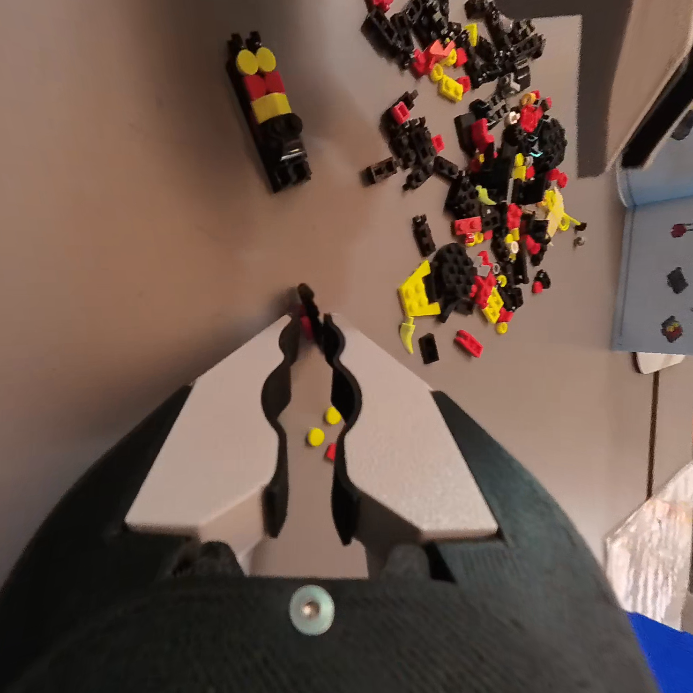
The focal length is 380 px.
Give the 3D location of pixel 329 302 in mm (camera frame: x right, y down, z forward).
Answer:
(-9, -21, 177)

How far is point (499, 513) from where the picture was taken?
0.225 ft

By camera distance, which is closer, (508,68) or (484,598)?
(484,598)

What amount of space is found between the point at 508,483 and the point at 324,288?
120 mm

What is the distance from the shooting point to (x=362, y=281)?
188 mm

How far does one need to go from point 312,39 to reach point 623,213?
0.345 m

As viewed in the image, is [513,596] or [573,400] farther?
[573,400]

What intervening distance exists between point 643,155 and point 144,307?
15.8 cm

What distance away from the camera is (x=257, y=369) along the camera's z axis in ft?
0.325

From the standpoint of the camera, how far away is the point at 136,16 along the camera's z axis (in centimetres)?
12.0

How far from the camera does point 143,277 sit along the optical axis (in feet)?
0.414

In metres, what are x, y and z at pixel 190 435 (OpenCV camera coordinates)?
(-0.034, 0.019, 0.078)

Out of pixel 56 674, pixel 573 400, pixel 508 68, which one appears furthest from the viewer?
pixel 573 400

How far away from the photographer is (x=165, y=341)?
0.433 ft

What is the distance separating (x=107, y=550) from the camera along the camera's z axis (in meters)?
0.057

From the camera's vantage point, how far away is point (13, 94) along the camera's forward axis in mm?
102

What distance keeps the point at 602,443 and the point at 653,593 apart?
0.935ft

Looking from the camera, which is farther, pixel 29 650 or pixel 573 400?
pixel 573 400

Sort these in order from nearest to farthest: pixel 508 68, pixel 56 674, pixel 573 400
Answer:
pixel 56 674 → pixel 508 68 → pixel 573 400

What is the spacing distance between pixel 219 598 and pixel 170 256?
116 millimetres

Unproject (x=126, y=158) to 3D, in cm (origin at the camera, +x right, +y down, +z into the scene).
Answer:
(-7.5, -6.3, 12.1)

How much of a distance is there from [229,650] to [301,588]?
1.1 cm

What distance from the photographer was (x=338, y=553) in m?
0.189
